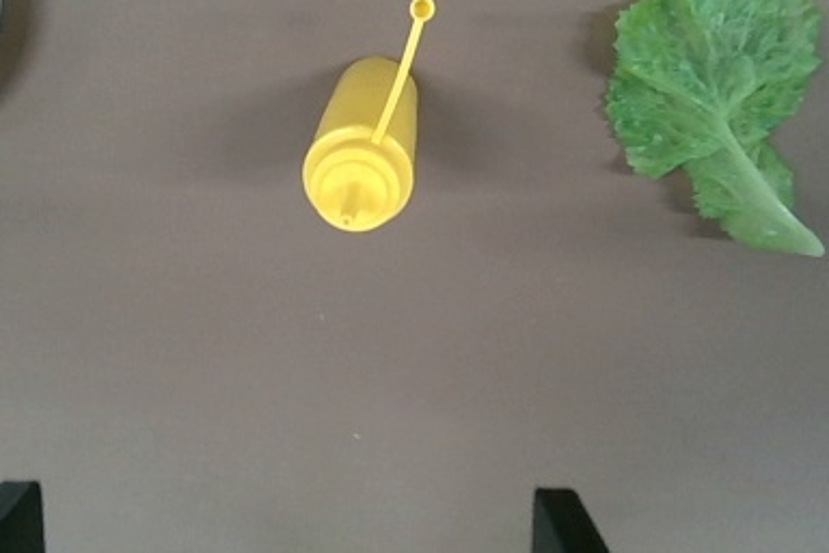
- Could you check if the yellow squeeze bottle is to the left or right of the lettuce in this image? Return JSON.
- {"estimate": "left"}
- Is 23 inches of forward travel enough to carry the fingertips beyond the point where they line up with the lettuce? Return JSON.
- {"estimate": true}
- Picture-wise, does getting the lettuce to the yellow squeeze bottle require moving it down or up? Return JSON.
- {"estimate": "down"}
